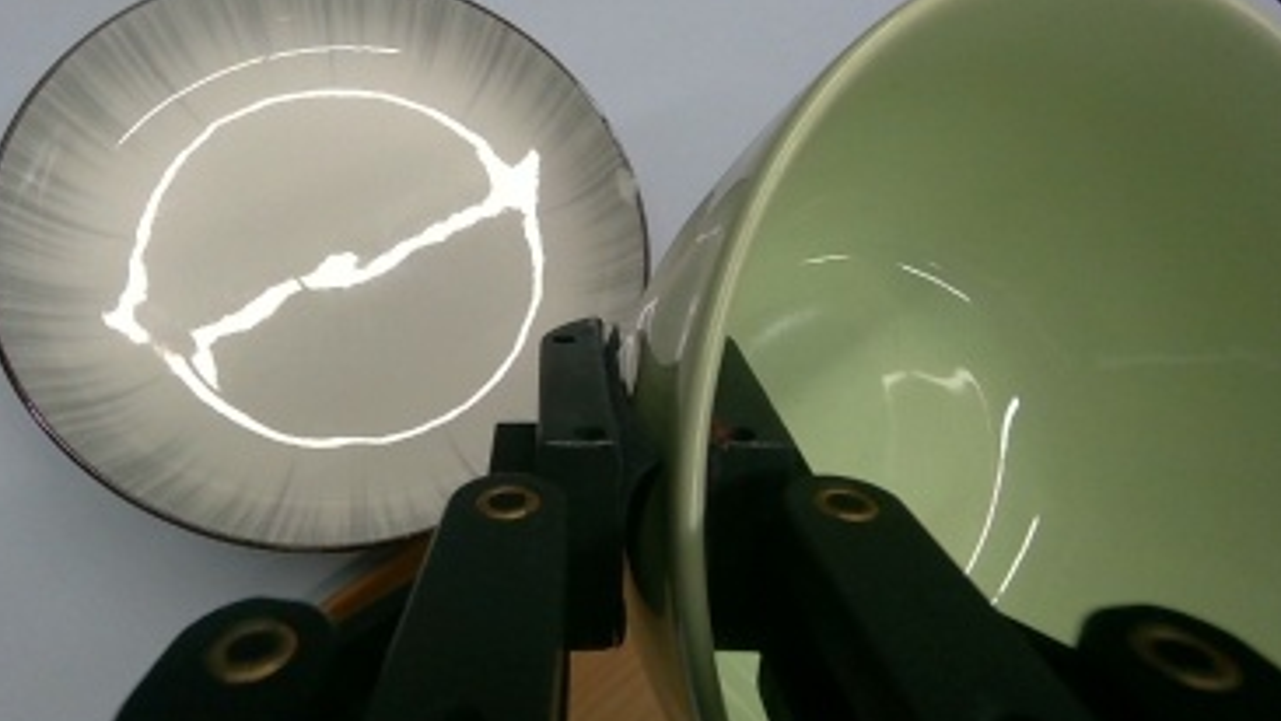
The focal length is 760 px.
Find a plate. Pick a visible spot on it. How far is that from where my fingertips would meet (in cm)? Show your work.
Where the fingertips would meet: at (625, 390), depth ≈ 11.2 cm
Plate: at (313, 204), depth ≈ 23.9 cm
Forward = object depth − fingertip depth = 23.9 − 11.2 = 12.7 cm
Right of the fingertips ≈ -8.6 cm
Down from the fingertips ≈ -5.1 cm
Total distance = √(forward² + right² + down²) = √(12.7² + (-8.6)² + (-5.1)²) = 16.2 cm
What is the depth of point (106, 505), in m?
0.207
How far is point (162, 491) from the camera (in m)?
0.190
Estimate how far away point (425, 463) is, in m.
0.220
